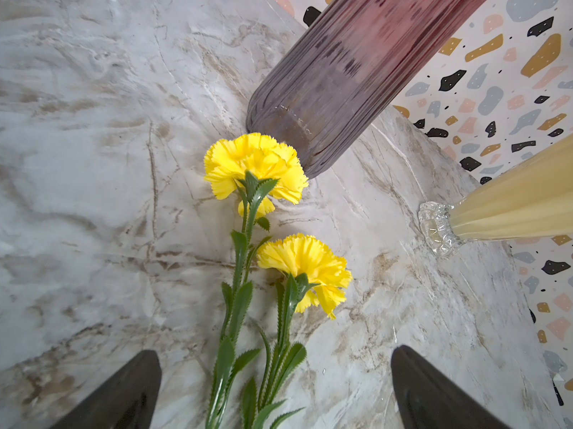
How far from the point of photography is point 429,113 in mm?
535

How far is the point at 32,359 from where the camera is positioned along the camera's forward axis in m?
0.11

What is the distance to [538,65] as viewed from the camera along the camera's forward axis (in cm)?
44.8

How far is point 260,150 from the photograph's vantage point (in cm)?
16.2

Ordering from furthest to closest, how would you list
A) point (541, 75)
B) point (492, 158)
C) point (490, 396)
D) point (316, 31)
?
1. point (492, 158)
2. point (541, 75)
3. point (490, 396)
4. point (316, 31)

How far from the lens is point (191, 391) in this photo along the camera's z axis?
143 millimetres

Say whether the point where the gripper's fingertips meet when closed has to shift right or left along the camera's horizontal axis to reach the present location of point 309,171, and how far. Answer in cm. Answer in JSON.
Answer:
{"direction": "right", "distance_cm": 2.6}

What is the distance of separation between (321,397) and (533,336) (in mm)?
568

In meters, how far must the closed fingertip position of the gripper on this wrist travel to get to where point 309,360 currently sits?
0.12

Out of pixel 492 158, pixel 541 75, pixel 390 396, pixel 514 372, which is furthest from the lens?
pixel 492 158

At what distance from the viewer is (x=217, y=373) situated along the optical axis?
0.14m

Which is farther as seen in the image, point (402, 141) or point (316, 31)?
point (402, 141)

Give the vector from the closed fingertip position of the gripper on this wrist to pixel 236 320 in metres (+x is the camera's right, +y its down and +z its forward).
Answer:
(-0.028, 0.010, 0.057)

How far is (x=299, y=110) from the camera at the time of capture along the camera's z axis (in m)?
0.20

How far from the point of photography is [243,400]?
0.16 metres

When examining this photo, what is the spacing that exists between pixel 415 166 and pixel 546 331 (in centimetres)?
48.8

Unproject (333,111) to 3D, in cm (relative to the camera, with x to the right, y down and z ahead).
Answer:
(3.6, -7.5, 19.2)

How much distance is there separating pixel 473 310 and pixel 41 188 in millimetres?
528

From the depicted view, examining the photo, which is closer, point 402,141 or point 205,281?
point 205,281

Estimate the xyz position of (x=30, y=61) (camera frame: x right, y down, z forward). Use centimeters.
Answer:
(-16.8, -9.4, 15.3)

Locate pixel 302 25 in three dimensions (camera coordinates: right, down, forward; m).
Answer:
(0.025, -0.289, 0.407)

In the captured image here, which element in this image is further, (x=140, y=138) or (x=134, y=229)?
(x=140, y=138)

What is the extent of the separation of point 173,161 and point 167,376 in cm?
14.0

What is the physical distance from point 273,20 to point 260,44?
0.06m

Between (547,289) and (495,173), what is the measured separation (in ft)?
0.93

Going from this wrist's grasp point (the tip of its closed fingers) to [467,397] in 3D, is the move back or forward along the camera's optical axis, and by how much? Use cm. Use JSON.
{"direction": "back", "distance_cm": 2.5}

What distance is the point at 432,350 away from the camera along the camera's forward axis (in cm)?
29.4
